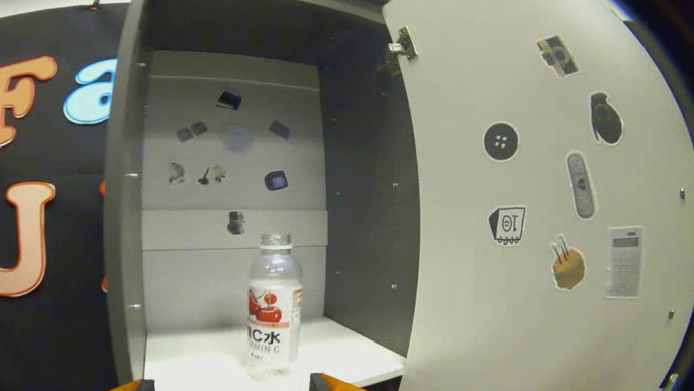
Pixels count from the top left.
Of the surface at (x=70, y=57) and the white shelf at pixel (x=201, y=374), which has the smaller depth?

It looks like the white shelf at pixel (x=201, y=374) is nearer.

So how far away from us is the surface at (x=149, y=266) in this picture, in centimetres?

It's 45.9 centimetres away.

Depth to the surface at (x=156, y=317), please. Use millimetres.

It's 451 millimetres away.

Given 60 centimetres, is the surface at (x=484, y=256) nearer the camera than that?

Yes

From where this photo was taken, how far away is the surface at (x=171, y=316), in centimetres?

Approximately 46.6 centimetres.

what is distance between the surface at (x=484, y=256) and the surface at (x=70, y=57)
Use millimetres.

Just about 1054 millimetres.

